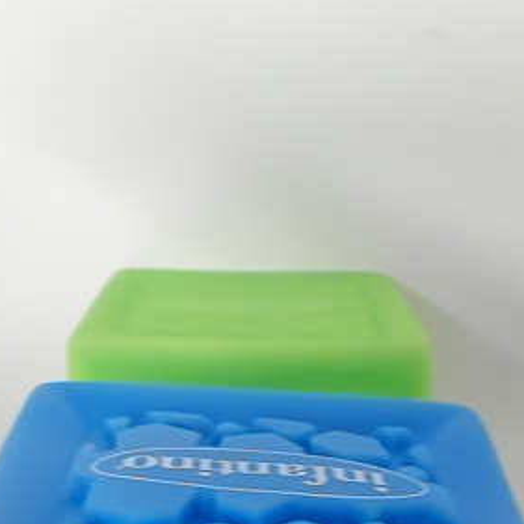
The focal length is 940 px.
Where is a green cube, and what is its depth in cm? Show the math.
Position in the image: (340, 333)
Edges: (84, 319), (425, 336)
Apparent size = √((425 − 84)² + (336 − 319)²) = 341 px
True size ≈ 5.1 cm
Distance = focal length × true size ÷ apparent size = 940 × 5.1 ÷ 341 = 14.1 cm
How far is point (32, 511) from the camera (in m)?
0.084
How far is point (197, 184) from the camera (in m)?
0.177
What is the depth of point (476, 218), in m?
0.179
